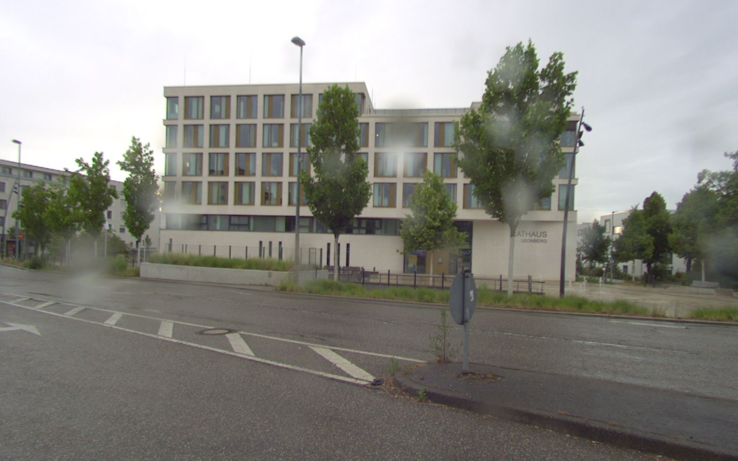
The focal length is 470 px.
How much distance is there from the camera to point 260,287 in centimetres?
1953

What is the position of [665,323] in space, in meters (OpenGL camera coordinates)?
(6.54, -2.01, -10.47)

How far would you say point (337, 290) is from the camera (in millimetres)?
17138

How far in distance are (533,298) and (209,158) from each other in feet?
159

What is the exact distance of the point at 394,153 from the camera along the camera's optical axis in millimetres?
51738

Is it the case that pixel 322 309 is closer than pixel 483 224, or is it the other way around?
pixel 322 309

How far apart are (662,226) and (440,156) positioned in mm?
40560

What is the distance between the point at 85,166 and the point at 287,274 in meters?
18.0

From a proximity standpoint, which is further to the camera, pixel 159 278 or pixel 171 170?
pixel 171 170

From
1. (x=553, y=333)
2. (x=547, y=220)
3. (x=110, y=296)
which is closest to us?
(x=553, y=333)

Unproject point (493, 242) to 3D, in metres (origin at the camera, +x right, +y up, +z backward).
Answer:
(13.66, -1.32, -51.86)

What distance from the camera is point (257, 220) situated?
53.8 meters

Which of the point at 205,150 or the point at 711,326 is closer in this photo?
the point at 711,326

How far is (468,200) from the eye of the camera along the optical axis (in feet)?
182

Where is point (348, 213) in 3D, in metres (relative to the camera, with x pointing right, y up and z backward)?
(-0.79, 0.63, -17.94)

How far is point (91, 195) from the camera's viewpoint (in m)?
27.9

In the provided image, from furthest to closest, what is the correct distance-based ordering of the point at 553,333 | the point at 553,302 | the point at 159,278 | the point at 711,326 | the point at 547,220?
the point at 547,220 > the point at 159,278 > the point at 553,302 > the point at 711,326 > the point at 553,333

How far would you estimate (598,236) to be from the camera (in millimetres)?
56739

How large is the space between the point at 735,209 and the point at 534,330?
179ft

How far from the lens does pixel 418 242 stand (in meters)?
28.5

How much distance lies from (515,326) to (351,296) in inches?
281

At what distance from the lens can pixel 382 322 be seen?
10.1m

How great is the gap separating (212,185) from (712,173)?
57.6m
